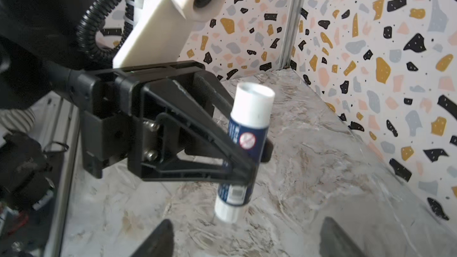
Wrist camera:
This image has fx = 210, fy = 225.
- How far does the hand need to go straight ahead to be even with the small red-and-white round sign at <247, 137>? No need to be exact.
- 0.04 m from the fingertips.
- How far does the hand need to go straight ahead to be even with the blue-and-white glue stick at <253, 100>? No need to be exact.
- 0.05 m from the fingertips.
